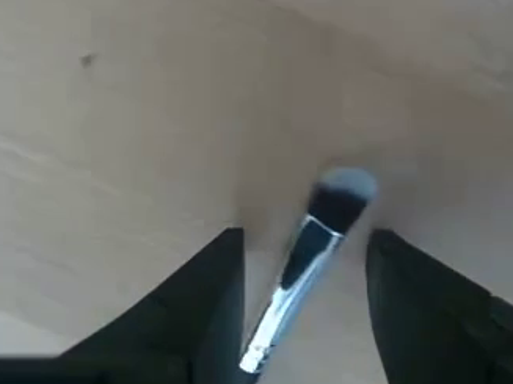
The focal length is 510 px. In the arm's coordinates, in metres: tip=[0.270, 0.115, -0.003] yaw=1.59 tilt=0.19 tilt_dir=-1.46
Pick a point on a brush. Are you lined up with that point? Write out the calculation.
Brush: at (317, 232)
Where the gripper would land: (316, 252)
Gap right in the image ≈ 0.000 m
Gap up in the image ≈ 0.005 m
Image right, in the arm's axes = (cos(yaw), sin(yaw)) = (cos(1.59), sin(1.59)) = (-0.019, 1.000)
Image up, in the arm's axes = (-sin(yaw), cos(yaw)) = (-1.000, -0.019)
Move = gap right × image right + gap up × image up = 0.000 × (-0.019, 1.000) + 0.005 × (-1.000, -0.019) = (-0.005, 0.000) m
New position = tip + move = (0.270, 0.115) + (-0.005, 0.000) = (0.265, 0.115) m
Distance to move = √((-0.005)² + 0.000²) = 0.005 m
Lined up (within 0.02 m)? 0.005 < 0.02, so yes
